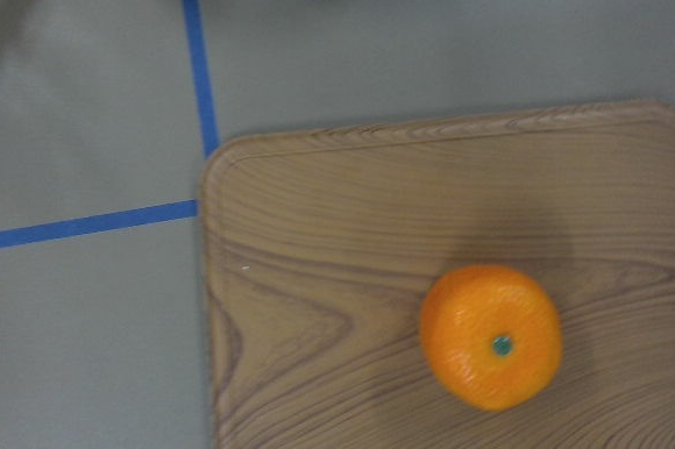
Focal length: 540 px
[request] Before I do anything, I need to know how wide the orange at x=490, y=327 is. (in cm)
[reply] 6.8 centimeters.
